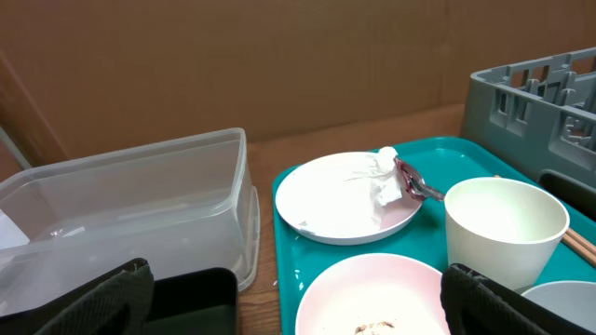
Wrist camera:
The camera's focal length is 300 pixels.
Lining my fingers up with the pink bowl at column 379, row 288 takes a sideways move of 7 centimeters to the right.
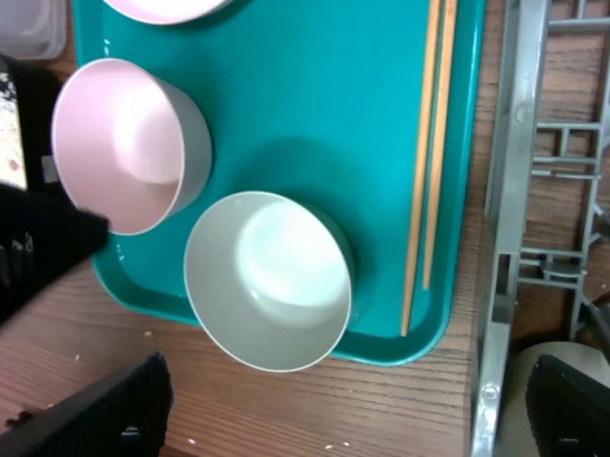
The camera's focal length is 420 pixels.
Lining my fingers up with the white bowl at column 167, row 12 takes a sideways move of 13 centimeters to the left.
